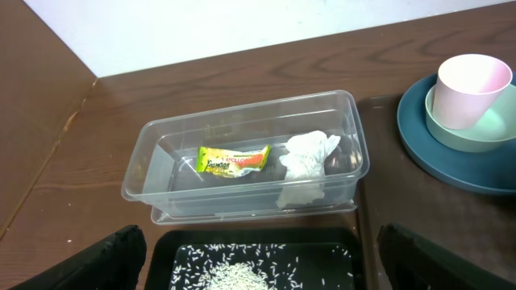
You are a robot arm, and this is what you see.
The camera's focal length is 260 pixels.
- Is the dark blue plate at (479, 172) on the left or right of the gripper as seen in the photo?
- right
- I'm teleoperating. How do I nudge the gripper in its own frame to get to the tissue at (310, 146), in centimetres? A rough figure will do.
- right 8 cm, down 10 cm, forward 28 cm
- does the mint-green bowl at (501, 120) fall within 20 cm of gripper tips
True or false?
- false
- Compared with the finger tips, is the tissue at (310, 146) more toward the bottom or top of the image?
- top
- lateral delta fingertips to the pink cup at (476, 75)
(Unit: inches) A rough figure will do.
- right 11 in
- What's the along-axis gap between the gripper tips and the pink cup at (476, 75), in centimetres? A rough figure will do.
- approximately 29 cm
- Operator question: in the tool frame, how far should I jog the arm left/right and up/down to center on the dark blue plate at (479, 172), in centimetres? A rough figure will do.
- right 29 cm, down 11 cm
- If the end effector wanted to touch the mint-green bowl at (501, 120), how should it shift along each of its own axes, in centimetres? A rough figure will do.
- right 34 cm, down 6 cm, forward 27 cm
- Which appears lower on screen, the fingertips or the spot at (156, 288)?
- the spot at (156, 288)
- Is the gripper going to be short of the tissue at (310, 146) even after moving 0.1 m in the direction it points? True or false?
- true
